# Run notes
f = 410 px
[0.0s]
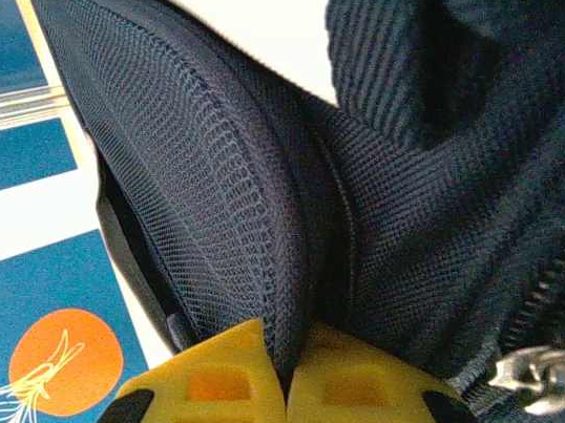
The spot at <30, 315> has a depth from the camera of 64.5 cm.
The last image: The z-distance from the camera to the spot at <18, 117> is 67.7 cm.
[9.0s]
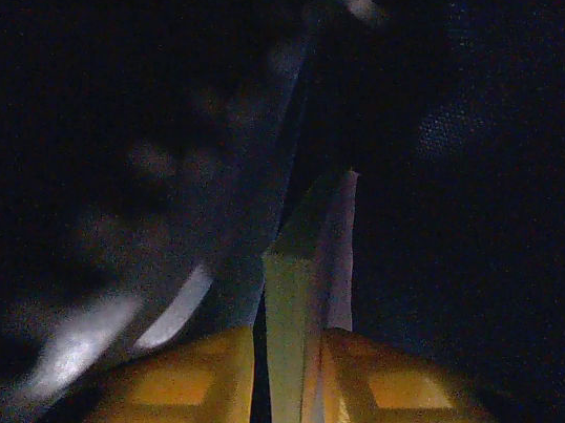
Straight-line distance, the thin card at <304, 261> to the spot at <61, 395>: 4.3 cm.
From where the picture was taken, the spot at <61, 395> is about 6.1 cm away.
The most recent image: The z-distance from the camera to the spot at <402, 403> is 7.2 cm.
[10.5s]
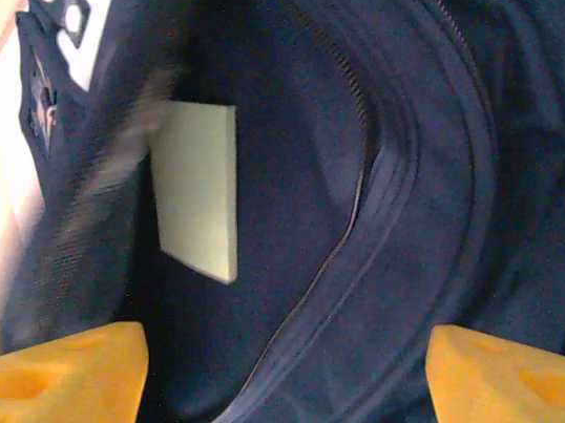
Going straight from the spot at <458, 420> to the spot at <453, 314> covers 6.2 cm.
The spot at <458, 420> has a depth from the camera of 8.1 cm.
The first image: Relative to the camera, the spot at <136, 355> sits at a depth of 69.1 cm.
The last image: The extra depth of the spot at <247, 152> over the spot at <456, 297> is 3.1 cm.
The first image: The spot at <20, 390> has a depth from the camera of 62.7 cm.
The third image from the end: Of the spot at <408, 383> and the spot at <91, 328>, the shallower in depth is the spot at <408, 383>.
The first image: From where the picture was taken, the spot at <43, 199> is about 67.6 cm away.
